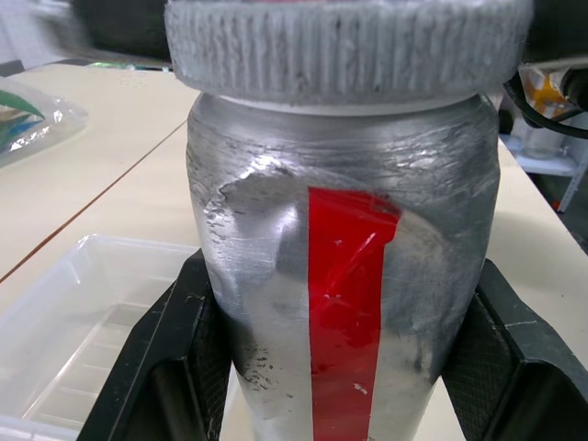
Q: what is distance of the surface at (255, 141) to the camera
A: approx. 5 cm
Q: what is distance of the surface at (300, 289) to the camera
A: approx. 6 cm
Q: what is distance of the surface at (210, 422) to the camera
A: approx. 7 cm
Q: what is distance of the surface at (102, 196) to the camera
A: approx. 29 cm
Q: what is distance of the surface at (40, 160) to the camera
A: approx. 35 cm
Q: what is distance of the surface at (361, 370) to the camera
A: approx. 6 cm
